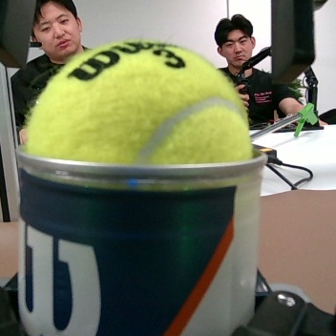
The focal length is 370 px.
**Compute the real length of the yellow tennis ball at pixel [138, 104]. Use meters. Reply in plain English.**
A ruler laid along the yellow tennis ball at pixel [138, 104] would read about 0.056 m.

